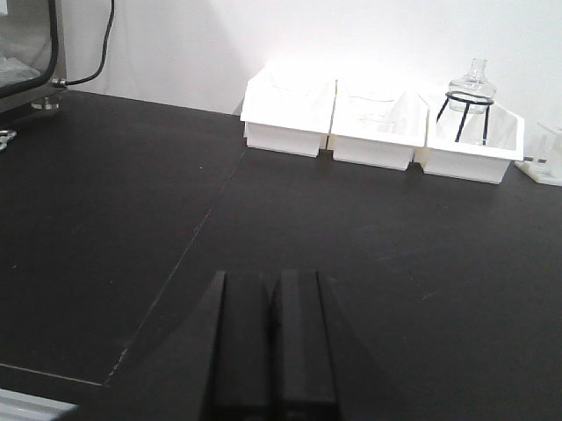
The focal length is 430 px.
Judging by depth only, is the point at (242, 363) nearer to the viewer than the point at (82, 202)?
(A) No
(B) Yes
B
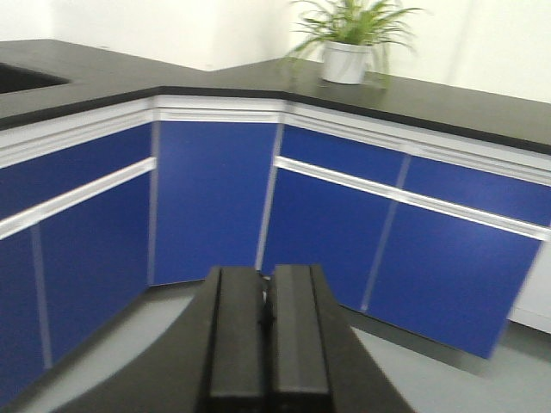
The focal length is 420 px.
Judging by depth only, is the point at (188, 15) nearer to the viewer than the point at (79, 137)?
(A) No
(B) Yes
A
